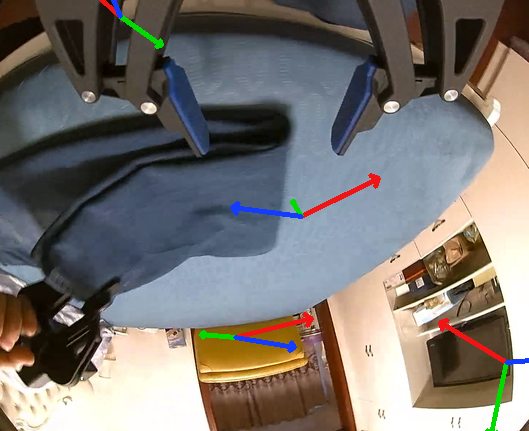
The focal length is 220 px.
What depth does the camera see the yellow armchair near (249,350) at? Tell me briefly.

Depth: 1527 millimetres.

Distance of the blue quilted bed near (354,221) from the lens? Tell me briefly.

Estimated at 324 millimetres.

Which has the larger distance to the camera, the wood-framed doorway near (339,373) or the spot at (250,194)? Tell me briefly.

I'd go with the wood-framed doorway near (339,373).

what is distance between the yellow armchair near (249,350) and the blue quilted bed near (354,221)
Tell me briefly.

1614 millimetres or so.

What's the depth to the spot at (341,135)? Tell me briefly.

It's about 94 millimetres away.

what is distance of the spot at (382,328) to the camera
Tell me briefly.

Its depth is about 1718 millimetres.

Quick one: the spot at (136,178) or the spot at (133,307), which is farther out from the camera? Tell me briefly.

The spot at (133,307) is farther.

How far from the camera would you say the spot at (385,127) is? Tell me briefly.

Depth: 173 millimetres.

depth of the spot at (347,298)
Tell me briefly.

It's roughly 2294 millimetres from the lens.

